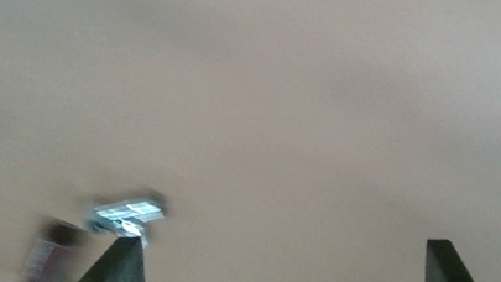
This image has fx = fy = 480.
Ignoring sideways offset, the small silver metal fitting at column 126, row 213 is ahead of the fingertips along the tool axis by 8 in.
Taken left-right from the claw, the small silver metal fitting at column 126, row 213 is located 5 in to the left.
